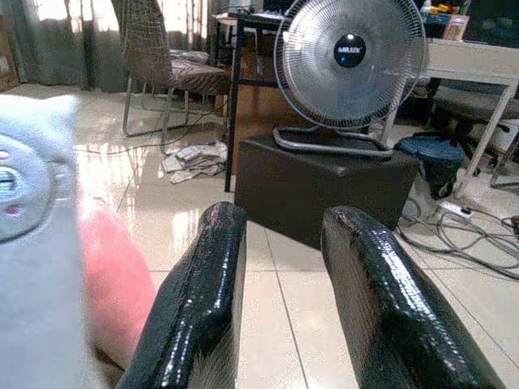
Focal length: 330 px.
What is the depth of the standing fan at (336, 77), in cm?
100.9
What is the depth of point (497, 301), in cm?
99.1
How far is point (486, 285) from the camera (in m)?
1.043
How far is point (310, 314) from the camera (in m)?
0.885
